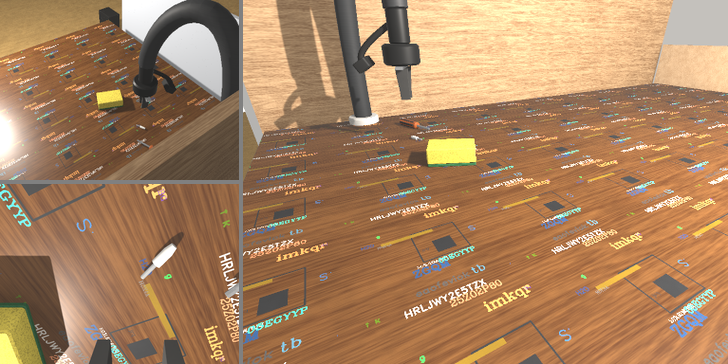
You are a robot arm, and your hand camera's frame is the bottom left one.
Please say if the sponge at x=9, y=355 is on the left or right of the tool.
left

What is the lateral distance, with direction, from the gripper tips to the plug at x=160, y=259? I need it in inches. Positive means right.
0.7

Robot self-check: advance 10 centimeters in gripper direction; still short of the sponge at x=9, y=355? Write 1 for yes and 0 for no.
0

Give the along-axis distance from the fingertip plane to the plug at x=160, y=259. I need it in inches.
4.1

